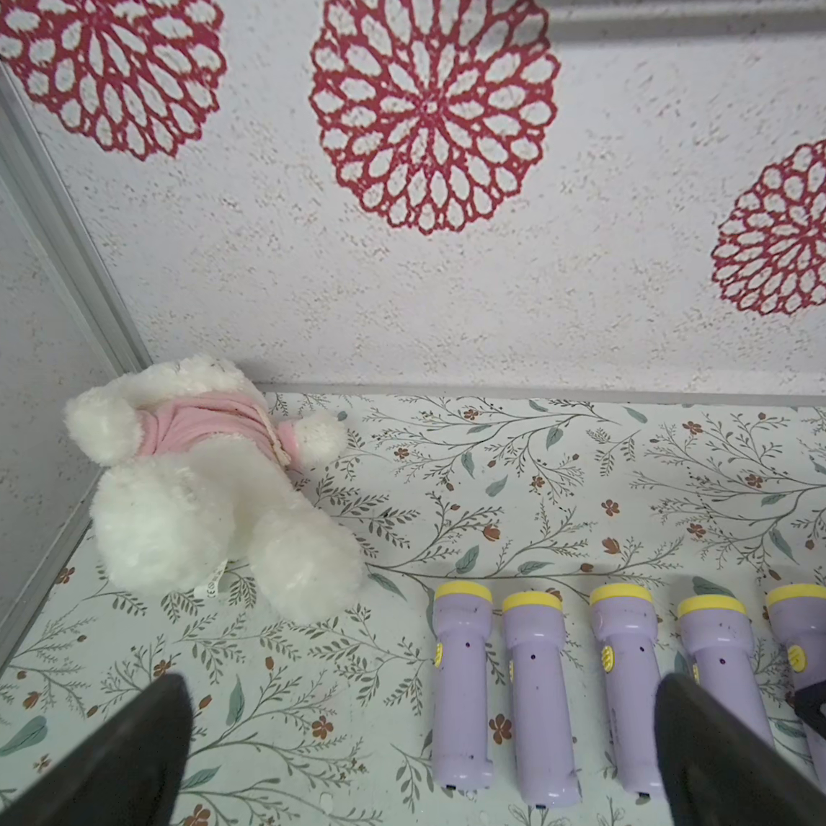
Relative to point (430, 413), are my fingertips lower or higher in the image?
The fingertips are lower in the image.

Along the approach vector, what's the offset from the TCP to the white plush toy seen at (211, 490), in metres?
About 0.182 m, forward only.

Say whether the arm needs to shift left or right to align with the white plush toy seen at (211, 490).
Left for the white plush toy seen at (211, 490).

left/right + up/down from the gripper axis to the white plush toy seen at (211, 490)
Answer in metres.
Shift 0.131 m left and 0.078 m down.

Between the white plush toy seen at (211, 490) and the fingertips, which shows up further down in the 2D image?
In the 2D image, the fingertips appear further down.

